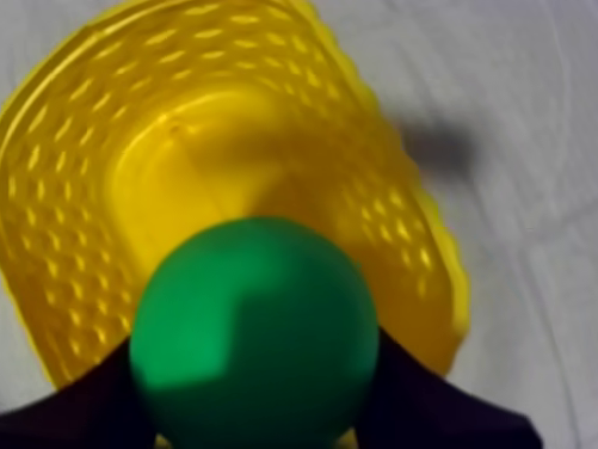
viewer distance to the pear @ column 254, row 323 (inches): 3.6
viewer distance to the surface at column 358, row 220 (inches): 10.1
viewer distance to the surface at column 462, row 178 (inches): 10.6
